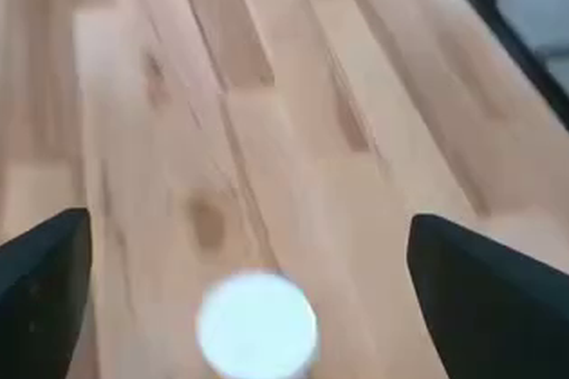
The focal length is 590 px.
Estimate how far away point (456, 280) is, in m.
0.091
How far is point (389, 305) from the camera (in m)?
0.293
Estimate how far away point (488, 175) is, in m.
0.352
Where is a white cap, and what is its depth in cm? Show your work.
Position in the image: (257, 327)
Opposite edges: (197, 332), (317, 332)
Apparent size = 317 - 197 = 120 px
True size ~ 4.4 cm
Distance = focal length * true size / apparent size = 590 * 4.4 / 120 = 21.6 cm
